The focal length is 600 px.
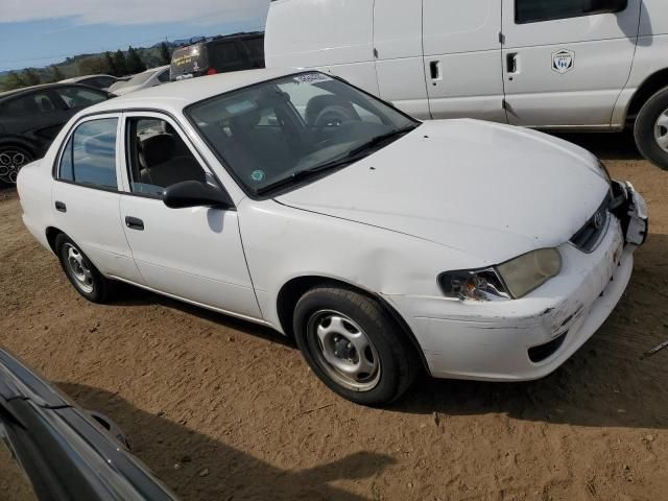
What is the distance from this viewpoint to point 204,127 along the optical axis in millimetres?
3408

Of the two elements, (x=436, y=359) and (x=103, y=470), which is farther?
(x=436, y=359)

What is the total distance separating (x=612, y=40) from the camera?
5395 mm

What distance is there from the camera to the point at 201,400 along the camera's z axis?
347cm

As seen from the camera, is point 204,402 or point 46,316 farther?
point 46,316

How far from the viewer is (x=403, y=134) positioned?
380cm

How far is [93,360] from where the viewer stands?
420cm

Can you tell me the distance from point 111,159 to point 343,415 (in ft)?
7.45

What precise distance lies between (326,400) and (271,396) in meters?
0.33

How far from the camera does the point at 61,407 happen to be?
7.00 ft

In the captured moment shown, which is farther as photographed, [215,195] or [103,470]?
[215,195]

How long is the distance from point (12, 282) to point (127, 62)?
35686 mm

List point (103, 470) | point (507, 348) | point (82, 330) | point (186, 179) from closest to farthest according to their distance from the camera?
point (103, 470)
point (507, 348)
point (186, 179)
point (82, 330)

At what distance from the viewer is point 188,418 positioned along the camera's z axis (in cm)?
336

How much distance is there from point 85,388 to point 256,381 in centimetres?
121

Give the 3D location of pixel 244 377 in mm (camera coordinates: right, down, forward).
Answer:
(-529, 752, 3568)

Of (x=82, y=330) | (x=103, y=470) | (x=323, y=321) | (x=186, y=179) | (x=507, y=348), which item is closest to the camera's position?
(x=103, y=470)

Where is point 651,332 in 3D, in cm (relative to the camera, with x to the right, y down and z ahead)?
(167, 43, 317)

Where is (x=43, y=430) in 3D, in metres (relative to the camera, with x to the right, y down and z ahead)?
(-0.90, 0.56, 1.87)

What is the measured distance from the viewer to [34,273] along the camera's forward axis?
612 centimetres

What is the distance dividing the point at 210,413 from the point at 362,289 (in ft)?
4.08

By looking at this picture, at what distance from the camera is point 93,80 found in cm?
2120

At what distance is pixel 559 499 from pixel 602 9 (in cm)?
453
